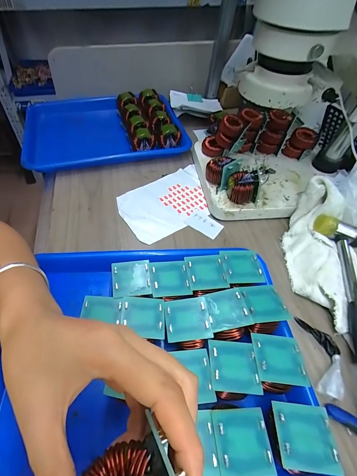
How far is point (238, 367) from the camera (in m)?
0.23
